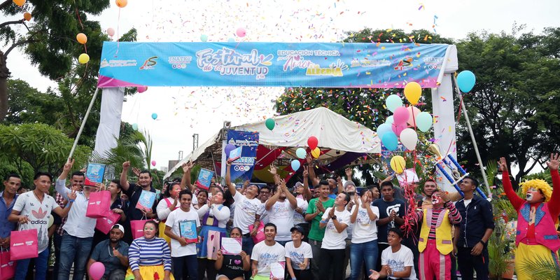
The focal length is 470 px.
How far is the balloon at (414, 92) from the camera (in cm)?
640.6
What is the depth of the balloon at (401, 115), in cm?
626.2
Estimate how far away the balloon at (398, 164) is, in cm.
672.3
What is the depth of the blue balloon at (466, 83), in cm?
702.0
